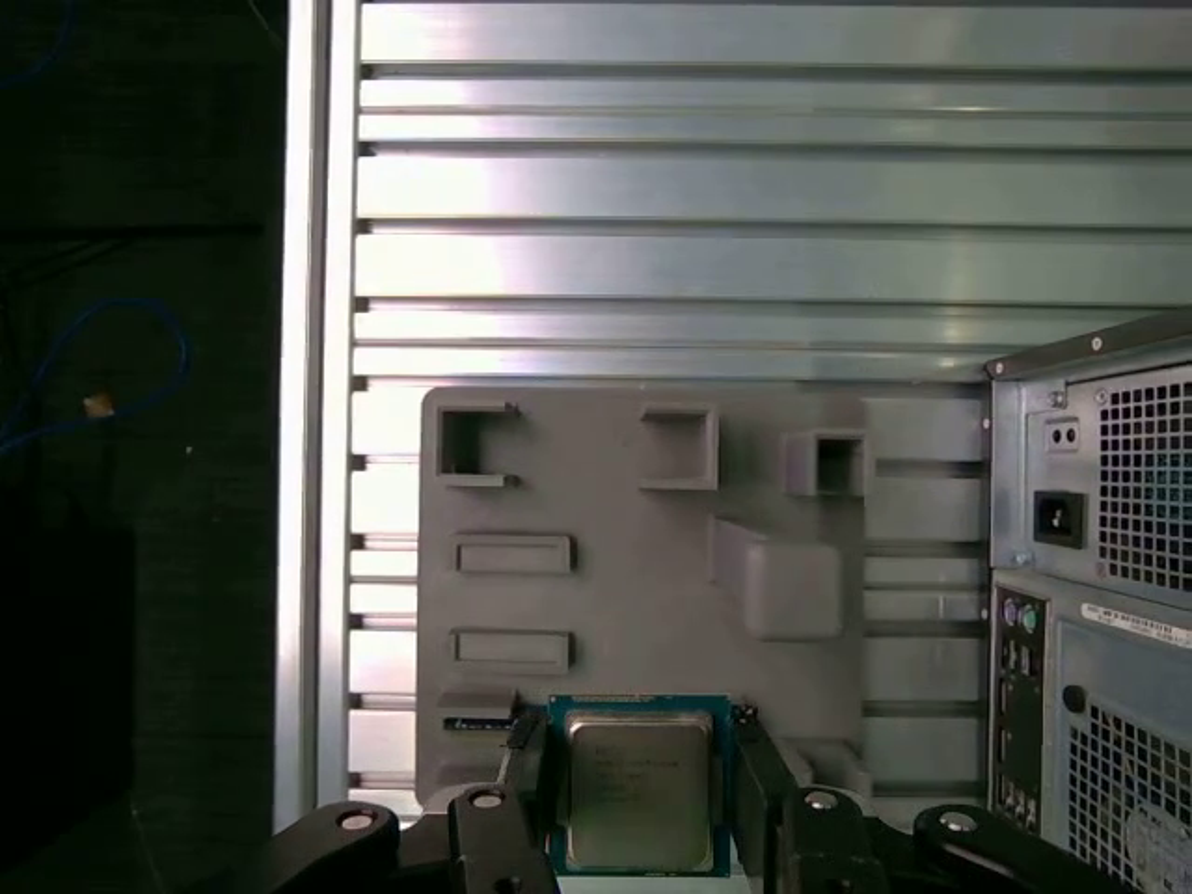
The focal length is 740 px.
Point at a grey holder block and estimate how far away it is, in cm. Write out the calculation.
Position in the image: (785, 585)
Edge pixels: (776, 539), (776, 639)
Apparent size = 639 - 539 = 100 px
Real size ≈ 3.0 cm
Distance from the camera = focal length · real size / apparent size = 740 · 3.0 / 100 = 22.2 cm
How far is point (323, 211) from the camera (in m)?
0.380
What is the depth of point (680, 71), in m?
0.372
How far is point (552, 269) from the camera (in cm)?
37.0
